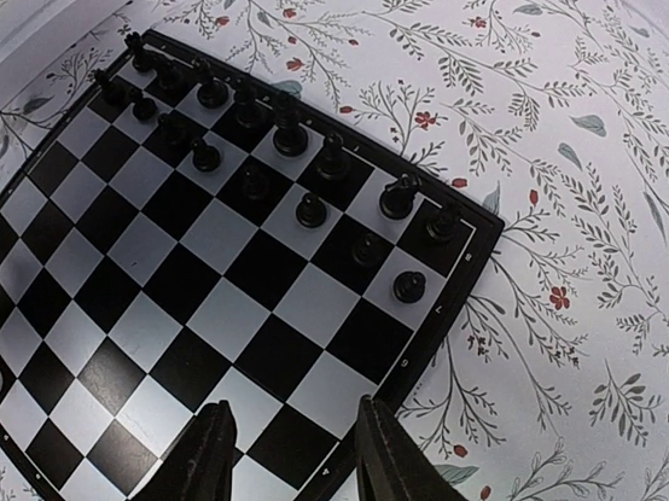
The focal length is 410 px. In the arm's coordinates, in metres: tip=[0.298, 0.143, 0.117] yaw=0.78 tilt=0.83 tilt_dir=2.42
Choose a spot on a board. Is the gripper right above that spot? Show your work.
Board: pixel (141, 295)
Going straight down, the gripper lands at: (308, 395)
Gap right in the image: about -0.086 m
Gap up in the image: about 0.050 m
Image right, in the arm's axes = (cos(yaw), sin(yaw)) = (cos(0.78), sin(0.78)) = (0.711, 0.703)
Image up, in the arm's axes = (-sin(yaw), cos(yaw)) = (-0.703, 0.711)
Move = gap right * image right + gap up * image up = -0.086 * (0.711, 0.703) + 0.050 * (-0.703, 0.711) = (-0.096, -0.025) m
New position = tip + move = (0.298, 0.143) + (-0.096, -0.025) = (0.202, 0.118) m
Distance to move = sqrt((-0.096)^2 + (-0.025)^2) = 0.099 m
Lined up (within 0.02 m)? 0.099 >= 0.02, so no
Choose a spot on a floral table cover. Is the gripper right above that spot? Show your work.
Floral table cover: pixel (449, 39)
Going straight down, the gripper lands at: (308, 395)
Gap right in the image: about 0.114 m
Gap up in the image: about 0.230 m
Image right, in the arm's axes = (cos(yaw), sin(yaw)) = (cos(0.78), sin(0.78)) = (0.711, 0.703)
Image up, in the arm's axes = (-sin(yaw), cos(yaw)) = (-0.703, 0.711)
Move = gap right * image right + gap up * image up = 0.114 * (0.711, 0.703) + 0.230 * (-0.703, 0.711) = (-0.081, 0.244) m
New position = tip + move = (0.298, 0.143) + (-0.081, 0.244) = (0.217, 0.387) m
Distance to move = sqrt((-0.081)^2 + 0.244^2) = 0.257 m
Lined up (within 0.02 m)? 0.257 >= 0.02, so no
